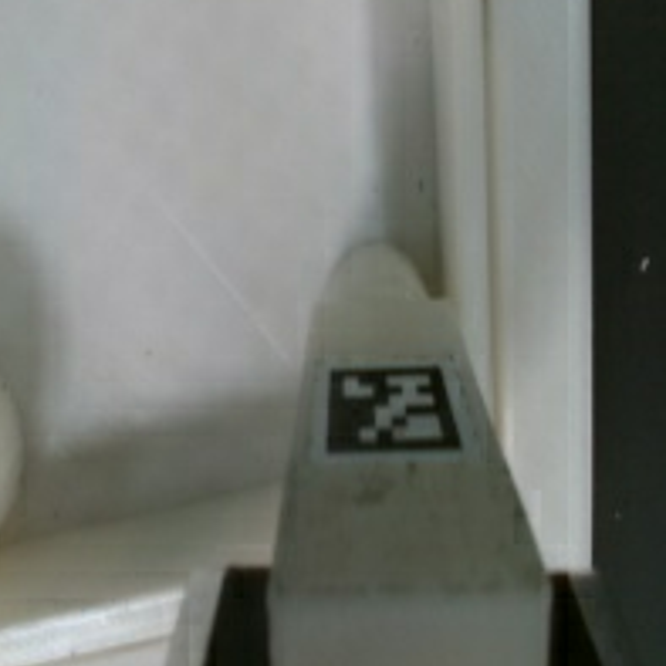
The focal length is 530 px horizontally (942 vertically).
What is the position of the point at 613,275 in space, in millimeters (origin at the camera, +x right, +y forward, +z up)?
(78, 146, 9)

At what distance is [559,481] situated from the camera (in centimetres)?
12.5

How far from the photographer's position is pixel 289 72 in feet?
0.438

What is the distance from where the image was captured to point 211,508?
0.151 meters

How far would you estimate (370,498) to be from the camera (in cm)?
6.9

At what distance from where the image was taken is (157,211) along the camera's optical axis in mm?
140

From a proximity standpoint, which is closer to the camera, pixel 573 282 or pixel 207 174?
pixel 573 282

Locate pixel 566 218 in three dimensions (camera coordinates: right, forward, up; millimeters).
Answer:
(51, 114, 14)

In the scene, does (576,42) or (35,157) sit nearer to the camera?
(576,42)

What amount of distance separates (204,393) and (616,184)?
116 mm

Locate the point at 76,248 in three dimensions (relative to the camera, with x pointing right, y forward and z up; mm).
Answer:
(-66, 141, 12)

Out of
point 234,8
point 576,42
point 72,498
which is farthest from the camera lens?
point 72,498

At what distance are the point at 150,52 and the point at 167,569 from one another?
72mm

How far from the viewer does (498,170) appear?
112 millimetres

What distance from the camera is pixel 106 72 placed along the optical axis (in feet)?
0.438

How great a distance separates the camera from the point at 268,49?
0.133 meters

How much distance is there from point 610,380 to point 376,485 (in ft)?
0.359

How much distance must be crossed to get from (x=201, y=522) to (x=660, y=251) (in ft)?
0.437

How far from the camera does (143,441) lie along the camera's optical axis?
15.0 centimetres

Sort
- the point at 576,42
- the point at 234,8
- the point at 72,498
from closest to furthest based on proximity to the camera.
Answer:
the point at 576,42 → the point at 234,8 → the point at 72,498

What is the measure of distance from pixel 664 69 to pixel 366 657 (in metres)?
0.127

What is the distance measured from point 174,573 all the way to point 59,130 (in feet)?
0.223

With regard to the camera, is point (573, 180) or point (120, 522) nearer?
point (573, 180)
